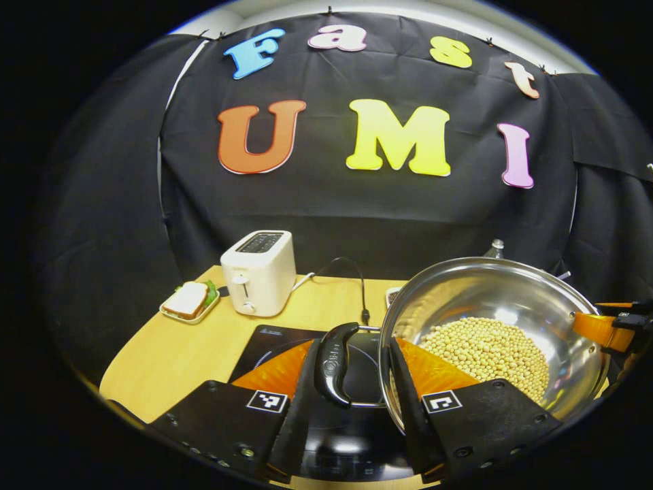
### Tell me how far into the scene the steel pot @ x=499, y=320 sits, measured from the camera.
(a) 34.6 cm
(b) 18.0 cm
(b) 18.0 cm

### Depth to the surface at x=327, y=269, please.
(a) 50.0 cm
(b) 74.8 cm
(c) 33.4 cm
(b) 74.8 cm

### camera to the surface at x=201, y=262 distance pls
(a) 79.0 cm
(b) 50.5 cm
(a) 79.0 cm

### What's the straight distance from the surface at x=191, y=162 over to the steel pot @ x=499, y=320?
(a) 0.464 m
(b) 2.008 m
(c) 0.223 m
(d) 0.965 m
(d) 0.965 m

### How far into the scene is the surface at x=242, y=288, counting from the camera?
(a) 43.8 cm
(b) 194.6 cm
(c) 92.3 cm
(a) 43.8 cm

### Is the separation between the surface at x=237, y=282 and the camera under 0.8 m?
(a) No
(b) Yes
(b) Yes

